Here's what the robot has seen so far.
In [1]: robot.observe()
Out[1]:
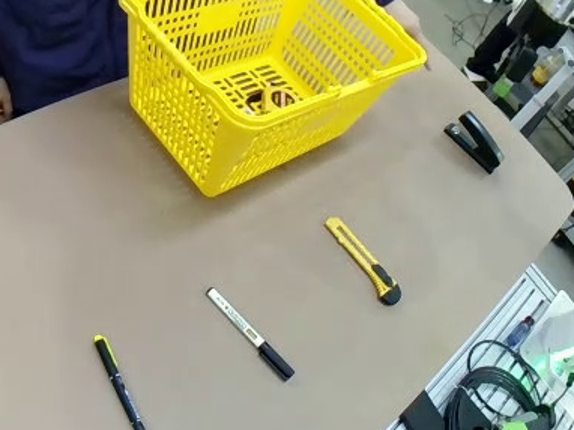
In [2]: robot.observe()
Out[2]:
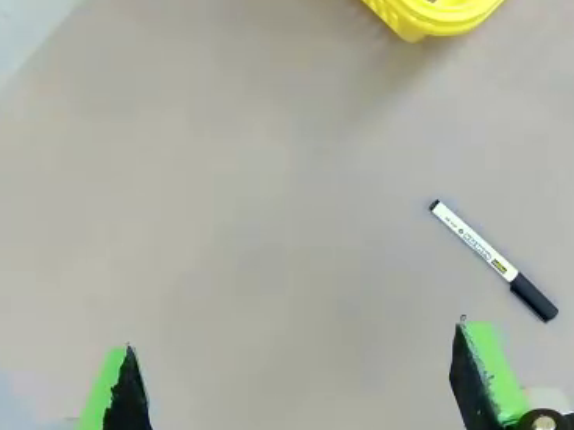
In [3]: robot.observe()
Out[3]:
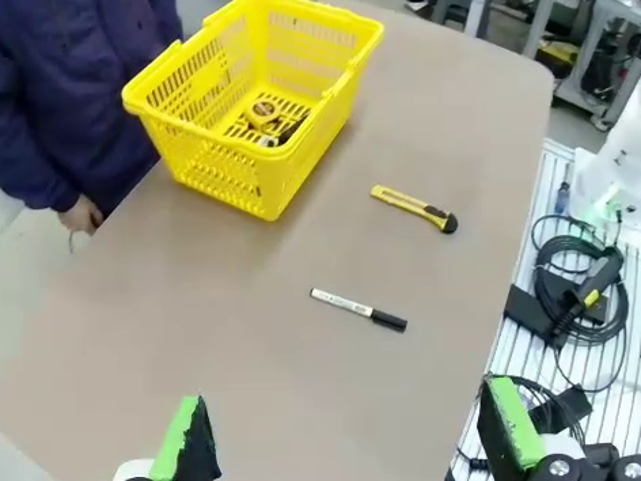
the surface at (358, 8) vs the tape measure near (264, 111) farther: the surface at (358, 8)
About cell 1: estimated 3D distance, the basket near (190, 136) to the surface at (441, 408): 0.57 meters
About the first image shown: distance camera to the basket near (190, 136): 0.63 meters
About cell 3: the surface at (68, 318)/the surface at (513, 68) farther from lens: the surface at (513, 68)
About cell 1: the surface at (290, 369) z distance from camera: 0.59 meters
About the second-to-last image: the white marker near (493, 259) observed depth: 0.42 meters
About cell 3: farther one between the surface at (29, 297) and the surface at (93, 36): the surface at (29, 297)
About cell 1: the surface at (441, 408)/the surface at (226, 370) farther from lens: the surface at (441, 408)
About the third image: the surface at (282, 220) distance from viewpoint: 0.74 meters
